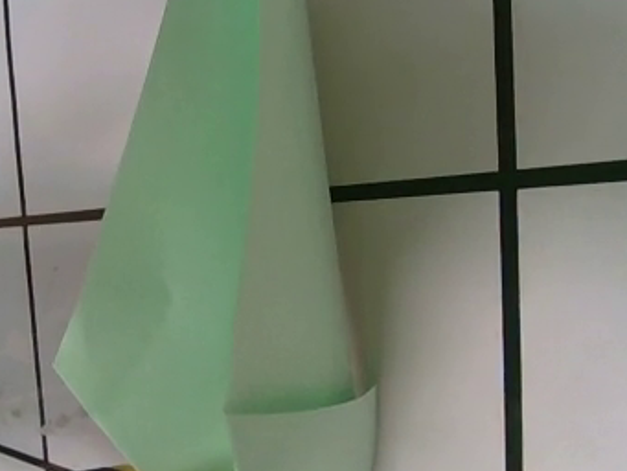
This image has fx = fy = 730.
[request] Point <565, 137> is how far from the camera? (in cm) Number only.
[reply] 14.8
[request] Give the 3D distance separating point <344, 409> and point <565, 137>. (in cm) Number only.
[reply] 7.0
[request] How far does the camera sit from point <355, 57>? (in cm) Number only.
[reply] 17.9
[request] Depth of point <344, 409> from the viewer? (in cm) Number only.
[reply] 15.0
